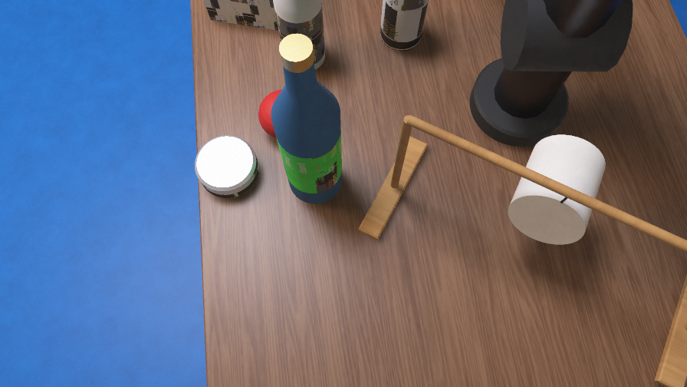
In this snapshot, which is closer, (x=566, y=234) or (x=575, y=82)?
(x=566, y=234)

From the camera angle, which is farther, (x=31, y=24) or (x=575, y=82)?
(x=31, y=24)

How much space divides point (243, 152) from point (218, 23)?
0.258 m

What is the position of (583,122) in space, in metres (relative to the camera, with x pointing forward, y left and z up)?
(0.774, -0.355, 0.105)

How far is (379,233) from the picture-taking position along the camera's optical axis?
70.3 centimetres

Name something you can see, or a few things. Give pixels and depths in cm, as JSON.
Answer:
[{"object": "can", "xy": [227, 167], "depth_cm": 71.4}, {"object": "bottle", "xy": [307, 125], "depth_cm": 54.0}, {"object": "mug", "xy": [544, 204], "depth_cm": 56.3}]

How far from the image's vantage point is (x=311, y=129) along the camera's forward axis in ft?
1.788

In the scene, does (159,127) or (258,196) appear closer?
(258,196)

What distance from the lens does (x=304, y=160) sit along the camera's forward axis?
0.596 meters

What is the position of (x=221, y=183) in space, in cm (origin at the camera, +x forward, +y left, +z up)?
(70.6, 16.5, 1.3)

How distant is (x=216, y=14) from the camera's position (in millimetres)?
831

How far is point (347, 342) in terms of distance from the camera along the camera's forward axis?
663 mm

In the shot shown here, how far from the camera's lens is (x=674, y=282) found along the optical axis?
0.688 meters

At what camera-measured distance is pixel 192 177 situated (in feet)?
4.723

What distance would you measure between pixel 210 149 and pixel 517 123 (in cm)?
43.1

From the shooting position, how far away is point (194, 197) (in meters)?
1.418

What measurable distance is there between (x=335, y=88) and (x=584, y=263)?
43.1 cm

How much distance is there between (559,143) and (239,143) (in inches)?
16.23
